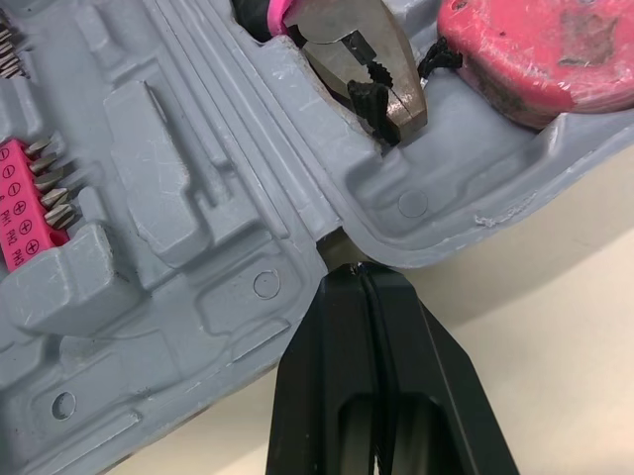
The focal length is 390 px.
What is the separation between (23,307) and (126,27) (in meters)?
0.110

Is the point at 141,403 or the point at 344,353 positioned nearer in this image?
the point at 344,353

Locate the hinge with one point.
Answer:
[347,260]

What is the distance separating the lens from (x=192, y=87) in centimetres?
12.9

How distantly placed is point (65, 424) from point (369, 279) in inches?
3.99

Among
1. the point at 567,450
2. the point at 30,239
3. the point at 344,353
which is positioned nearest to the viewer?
the point at 344,353

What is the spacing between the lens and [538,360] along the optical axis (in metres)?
0.105

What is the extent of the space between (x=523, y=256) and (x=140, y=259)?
4.63 inches

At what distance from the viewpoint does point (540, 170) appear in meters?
0.096

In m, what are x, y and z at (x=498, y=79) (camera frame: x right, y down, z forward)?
(0.049, -0.044, 0.105)

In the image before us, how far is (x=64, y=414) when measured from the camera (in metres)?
0.116

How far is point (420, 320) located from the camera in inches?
2.75

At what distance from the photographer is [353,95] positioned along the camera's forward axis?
0.111 m

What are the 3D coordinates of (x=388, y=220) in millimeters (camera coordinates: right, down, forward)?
(20, -6, 111)

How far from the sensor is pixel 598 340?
0.103 metres

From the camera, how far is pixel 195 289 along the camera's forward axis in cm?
12.0

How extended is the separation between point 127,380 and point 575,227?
0.140 m

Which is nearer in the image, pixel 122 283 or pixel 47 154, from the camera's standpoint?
pixel 122 283
